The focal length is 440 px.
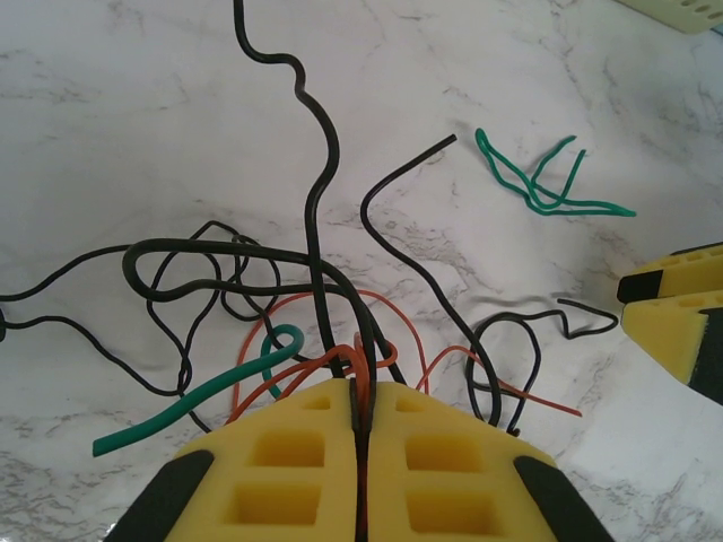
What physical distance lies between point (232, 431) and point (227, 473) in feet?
0.036

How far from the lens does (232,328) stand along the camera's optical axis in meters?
0.175

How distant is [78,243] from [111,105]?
0.053 metres

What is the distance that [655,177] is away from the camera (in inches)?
11.48

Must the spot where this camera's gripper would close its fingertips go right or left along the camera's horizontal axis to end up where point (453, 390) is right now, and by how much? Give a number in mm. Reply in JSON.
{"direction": "right", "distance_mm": 45}

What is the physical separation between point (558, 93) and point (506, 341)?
151 millimetres

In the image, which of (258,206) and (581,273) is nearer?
(258,206)

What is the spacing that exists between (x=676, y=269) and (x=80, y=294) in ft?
0.935

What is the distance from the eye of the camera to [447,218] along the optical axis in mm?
221

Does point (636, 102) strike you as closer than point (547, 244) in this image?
No

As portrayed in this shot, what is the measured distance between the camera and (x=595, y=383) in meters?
0.255

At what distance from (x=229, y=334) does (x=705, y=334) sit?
0.651ft

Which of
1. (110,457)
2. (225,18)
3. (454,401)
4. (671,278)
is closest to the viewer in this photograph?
(110,457)

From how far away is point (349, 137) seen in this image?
0.661 ft

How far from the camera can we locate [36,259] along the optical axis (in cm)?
15.0

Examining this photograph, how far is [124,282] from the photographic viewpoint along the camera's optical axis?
160 millimetres

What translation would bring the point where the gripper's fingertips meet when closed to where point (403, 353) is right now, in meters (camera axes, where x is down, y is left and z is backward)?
(0.009, -0.020, -0.110)

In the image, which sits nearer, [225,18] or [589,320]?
[225,18]

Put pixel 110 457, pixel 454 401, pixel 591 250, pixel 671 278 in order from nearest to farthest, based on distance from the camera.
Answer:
1. pixel 110 457
2. pixel 454 401
3. pixel 671 278
4. pixel 591 250

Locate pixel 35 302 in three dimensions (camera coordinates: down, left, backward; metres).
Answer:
(0.011, 0.111, -0.149)

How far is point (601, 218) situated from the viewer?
26.7 centimetres

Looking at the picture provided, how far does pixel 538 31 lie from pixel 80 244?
0.263 metres

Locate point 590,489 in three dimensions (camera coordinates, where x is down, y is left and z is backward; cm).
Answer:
(12.5, -13.1, -24.8)

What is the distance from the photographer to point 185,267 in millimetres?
169

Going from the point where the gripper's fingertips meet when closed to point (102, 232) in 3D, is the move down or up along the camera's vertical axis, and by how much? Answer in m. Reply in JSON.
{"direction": "up", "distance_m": 0.044}

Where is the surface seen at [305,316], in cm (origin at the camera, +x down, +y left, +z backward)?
(2.0, 2.3, -18.7)

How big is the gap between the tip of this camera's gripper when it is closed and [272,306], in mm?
95
